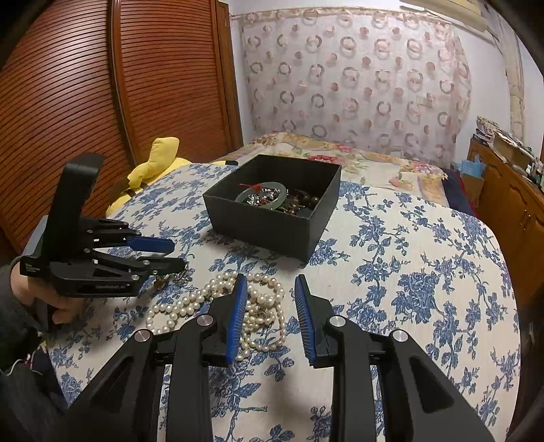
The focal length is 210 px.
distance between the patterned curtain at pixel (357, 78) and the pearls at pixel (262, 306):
2071 mm
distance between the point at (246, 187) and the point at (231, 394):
252 mm
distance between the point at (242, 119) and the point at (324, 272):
2334 mm
